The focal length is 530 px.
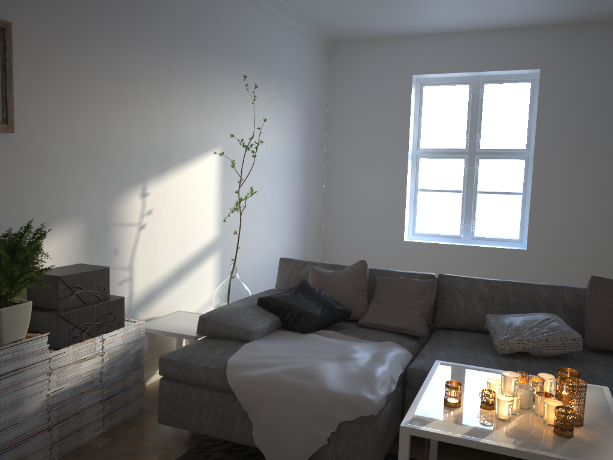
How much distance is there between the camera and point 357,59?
18.5 feet

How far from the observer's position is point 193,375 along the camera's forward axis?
8.00 feet

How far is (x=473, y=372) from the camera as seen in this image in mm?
2229

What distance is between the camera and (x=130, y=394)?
9.17 feet

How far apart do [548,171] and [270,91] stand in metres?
2.71

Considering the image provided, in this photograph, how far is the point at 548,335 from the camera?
2.62 metres

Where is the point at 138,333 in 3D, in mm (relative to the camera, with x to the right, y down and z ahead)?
(-892, 507, 2821)

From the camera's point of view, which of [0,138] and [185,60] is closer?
[0,138]

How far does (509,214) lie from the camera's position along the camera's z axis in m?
5.43

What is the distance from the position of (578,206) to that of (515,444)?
3.96m

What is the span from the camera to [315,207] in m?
5.75

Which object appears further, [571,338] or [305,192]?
[305,192]

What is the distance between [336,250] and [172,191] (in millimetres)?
2817

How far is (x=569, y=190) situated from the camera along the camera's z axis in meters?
4.97

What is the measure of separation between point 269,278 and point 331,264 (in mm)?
1368

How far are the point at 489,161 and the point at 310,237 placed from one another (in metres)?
2.01

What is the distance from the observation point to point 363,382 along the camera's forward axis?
2.25 meters

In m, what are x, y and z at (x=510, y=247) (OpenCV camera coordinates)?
(2.04, 0.09, 5.29)

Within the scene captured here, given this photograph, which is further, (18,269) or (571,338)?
(571,338)

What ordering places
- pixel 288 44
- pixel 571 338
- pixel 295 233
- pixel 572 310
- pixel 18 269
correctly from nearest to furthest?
pixel 18 269
pixel 571 338
pixel 572 310
pixel 288 44
pixel 295 233

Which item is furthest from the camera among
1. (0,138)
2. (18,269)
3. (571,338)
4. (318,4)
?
(318,4)

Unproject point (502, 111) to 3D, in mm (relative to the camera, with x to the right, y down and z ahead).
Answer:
(1985, -1288, 5373)

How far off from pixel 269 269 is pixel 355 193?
1509 mm
